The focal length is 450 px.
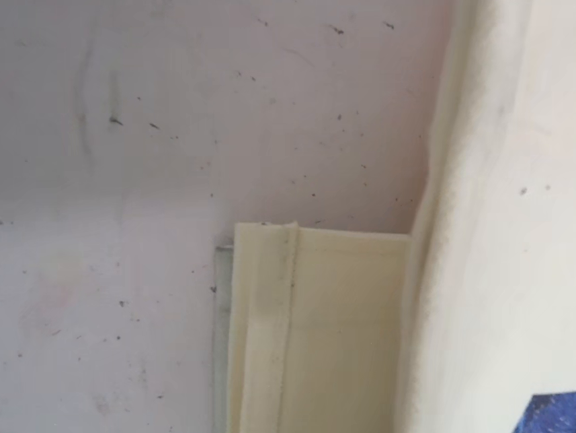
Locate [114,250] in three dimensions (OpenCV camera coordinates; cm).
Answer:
(-5.2, 1.1, 16.4)

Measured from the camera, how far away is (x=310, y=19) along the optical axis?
17.9 cm

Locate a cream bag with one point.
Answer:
(308, 365)

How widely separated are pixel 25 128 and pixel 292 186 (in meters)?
0.077

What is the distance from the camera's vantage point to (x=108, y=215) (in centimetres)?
16.4

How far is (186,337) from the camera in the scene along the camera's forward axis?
16.9 cm

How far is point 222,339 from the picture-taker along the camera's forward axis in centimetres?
17.2

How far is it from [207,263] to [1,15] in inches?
3.27

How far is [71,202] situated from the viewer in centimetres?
16.2

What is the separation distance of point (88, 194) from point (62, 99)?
26 mm

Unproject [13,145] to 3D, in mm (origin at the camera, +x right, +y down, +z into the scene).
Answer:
(-74, -17, 158)

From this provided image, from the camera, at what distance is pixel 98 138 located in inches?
6.43

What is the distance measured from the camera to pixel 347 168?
0.598 ft

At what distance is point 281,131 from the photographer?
176 millimetres

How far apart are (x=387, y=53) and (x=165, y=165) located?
0.093 meters
